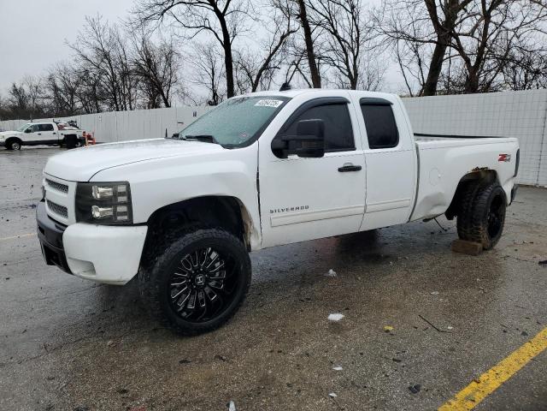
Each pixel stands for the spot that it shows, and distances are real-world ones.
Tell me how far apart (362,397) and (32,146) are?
108 ft

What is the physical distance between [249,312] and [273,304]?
278mm

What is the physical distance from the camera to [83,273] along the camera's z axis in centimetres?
308

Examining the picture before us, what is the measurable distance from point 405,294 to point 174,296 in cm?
224

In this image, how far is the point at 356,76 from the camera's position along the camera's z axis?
93.8ft

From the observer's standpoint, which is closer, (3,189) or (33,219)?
(33,219)

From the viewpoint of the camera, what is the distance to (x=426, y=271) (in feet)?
16.3

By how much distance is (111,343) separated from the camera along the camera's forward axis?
3361 millimetres

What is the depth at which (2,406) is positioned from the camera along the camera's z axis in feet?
8.63

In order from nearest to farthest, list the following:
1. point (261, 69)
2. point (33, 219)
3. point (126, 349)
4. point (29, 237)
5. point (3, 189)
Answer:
1. point (126, 349)
2. point (29, 237)
3. point (33, 219)
4. point (3, 189)
5. point (261, 69)

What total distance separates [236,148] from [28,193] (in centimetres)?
877

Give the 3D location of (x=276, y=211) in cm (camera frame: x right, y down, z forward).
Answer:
(3, 5, 373)

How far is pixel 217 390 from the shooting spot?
2.76m

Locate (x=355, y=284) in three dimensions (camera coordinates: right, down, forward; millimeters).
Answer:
(839, 813, 4535)

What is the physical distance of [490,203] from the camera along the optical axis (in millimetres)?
5406

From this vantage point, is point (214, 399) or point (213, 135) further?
point (213, 135)

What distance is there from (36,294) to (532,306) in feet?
15.3

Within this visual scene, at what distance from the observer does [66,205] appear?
3.17 metres

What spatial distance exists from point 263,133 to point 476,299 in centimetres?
252

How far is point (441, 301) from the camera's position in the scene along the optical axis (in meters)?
4.09

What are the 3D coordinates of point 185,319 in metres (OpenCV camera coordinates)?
(-0.66, 0.86, 3.34)

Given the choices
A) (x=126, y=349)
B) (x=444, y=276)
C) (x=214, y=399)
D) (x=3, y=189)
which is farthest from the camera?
(x=3, y=189)

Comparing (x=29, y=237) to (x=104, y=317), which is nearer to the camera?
(x=104, y=317)
